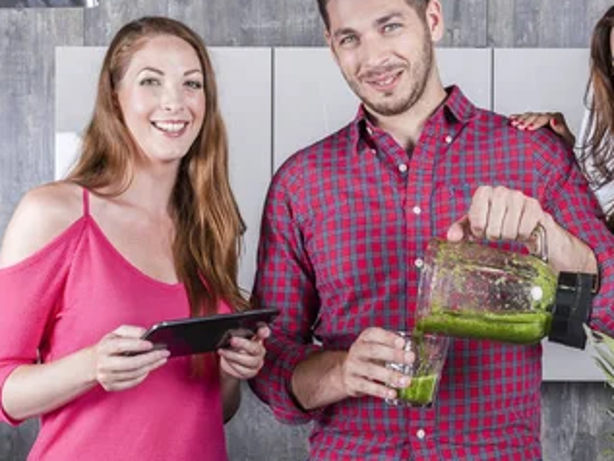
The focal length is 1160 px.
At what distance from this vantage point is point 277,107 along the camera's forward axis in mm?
3487

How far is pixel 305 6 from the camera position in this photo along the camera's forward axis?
366 cm

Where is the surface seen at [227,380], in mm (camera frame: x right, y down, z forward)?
(-147, 279, 2164)

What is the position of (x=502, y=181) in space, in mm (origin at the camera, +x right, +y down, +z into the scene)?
(353, -90, 2077)

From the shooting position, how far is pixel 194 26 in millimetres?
3688

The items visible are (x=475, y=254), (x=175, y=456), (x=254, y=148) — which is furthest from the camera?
(x=254, y=148)

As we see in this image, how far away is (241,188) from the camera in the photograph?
3.51 metres

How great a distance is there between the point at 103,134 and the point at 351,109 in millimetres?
1383

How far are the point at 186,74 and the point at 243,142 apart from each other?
133 centimetres

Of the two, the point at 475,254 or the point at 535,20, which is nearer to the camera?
the point at 475,254

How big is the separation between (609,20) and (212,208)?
811 millimetres

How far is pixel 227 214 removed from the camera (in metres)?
2.22

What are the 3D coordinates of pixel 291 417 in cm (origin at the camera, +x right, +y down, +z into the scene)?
(-3, 34, 211)

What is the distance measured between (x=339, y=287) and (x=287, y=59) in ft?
5.05

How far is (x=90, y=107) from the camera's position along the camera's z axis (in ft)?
11.7

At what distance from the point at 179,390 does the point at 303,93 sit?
159cm

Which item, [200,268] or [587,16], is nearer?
[200,268]

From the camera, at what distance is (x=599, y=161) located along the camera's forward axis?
2197 mm

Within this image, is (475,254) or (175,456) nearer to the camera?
(475,254)

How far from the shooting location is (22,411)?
6.60 ft

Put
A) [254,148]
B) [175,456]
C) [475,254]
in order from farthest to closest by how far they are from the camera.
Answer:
1. [254,148]
2. [175,456]
3. [475,254]

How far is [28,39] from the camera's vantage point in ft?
12.4

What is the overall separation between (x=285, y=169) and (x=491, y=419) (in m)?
0.60
